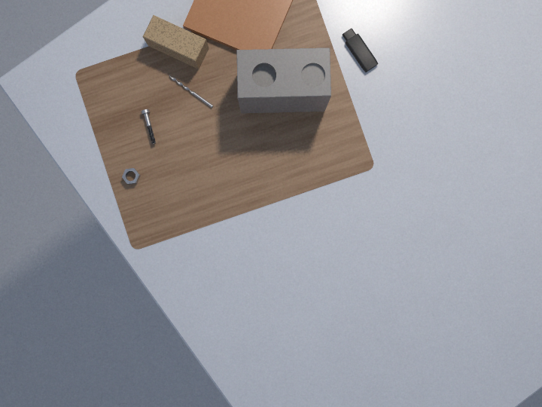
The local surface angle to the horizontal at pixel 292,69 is 0 degrees.
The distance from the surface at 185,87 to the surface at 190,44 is 5.0 centimetres.
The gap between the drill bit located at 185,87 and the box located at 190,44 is 1.9 centimetres.
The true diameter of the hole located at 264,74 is 2.4 centimetres.
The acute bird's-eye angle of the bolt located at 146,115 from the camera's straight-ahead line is 17 degrees.
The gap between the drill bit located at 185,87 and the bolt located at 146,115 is 4.1 centimetres.
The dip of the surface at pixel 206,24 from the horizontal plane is 0 degrees.
